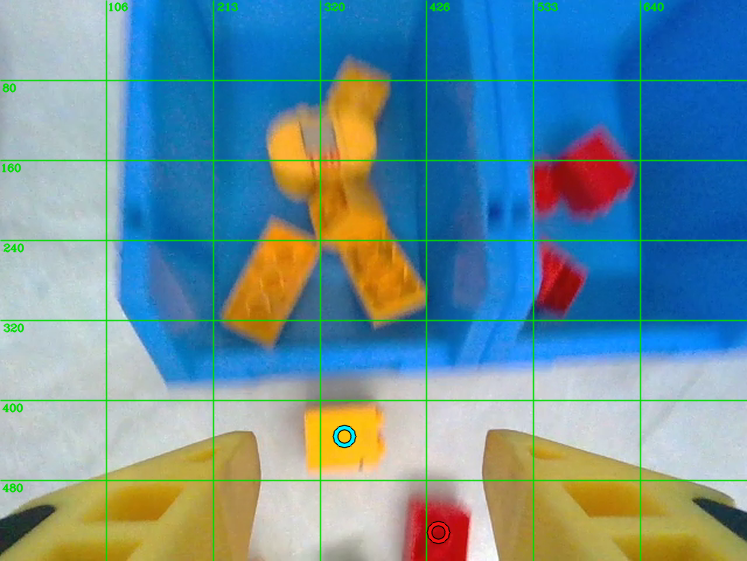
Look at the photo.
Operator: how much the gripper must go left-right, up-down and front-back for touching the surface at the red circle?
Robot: To get to the surface at the red circle: 0.039m to the right, 0.164m down and 0.099m forward.
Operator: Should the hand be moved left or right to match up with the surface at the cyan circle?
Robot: Left.
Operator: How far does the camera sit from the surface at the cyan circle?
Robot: It's about 0.246m away.
